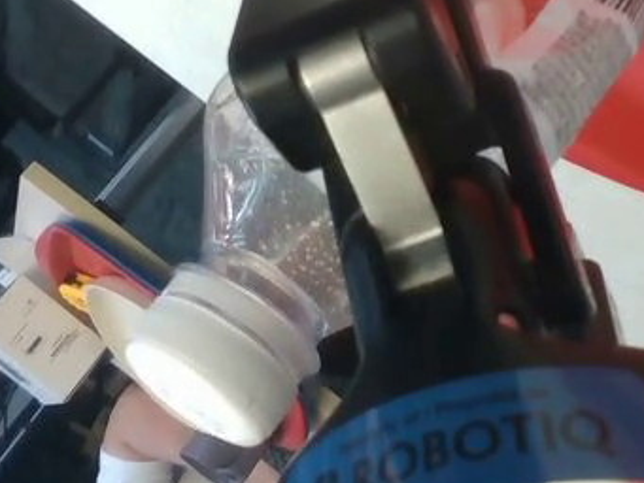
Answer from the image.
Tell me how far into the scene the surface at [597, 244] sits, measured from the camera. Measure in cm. It's about 54 cm away.
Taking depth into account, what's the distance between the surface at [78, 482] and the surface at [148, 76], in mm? I get 3457 mm.
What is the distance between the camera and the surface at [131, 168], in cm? The camera is 158 cm from the surface at [131, 168].
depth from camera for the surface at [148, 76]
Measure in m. I'd estimate 1.56 m.
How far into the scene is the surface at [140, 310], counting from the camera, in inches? Estimated at 49 in.
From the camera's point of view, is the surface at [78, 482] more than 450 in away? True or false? false
